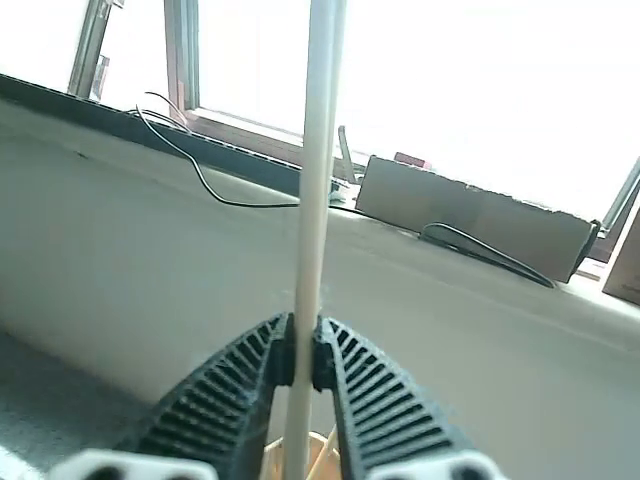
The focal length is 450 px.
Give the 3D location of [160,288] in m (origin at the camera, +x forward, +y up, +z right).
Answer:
(0.490, -0.052, -0.186)

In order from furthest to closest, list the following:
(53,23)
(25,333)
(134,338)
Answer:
(53,23)
(25,333)
(134,338)

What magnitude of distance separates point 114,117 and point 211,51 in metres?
0.467

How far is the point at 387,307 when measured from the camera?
16.13 inches

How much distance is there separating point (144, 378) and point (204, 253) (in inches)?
6.46

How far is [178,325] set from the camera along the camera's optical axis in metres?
0.486

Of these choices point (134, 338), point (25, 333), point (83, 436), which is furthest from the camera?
point (25, 333)

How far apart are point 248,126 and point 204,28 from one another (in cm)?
19.1

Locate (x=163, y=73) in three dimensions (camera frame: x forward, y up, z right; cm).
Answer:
(85.8, 31.7, -31.9)

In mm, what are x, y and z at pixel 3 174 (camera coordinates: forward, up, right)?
(553, 81, -403)

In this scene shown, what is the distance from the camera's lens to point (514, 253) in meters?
0.351

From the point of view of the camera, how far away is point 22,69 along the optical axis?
2.051 feet

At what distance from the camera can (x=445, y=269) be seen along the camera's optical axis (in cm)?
36.6

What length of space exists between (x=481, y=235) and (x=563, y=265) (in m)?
0.062

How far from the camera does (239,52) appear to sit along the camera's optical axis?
839 millimetres

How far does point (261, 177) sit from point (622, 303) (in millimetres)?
329

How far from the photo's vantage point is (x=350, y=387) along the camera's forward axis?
3.81 inches

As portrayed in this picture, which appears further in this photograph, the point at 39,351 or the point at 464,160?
the point at 464,160

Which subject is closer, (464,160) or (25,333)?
(25,333)

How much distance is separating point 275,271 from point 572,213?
10.33 inches

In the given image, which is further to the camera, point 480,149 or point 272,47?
point 272,47

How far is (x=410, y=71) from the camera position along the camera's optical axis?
724 mm

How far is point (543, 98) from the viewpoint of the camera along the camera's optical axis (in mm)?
661
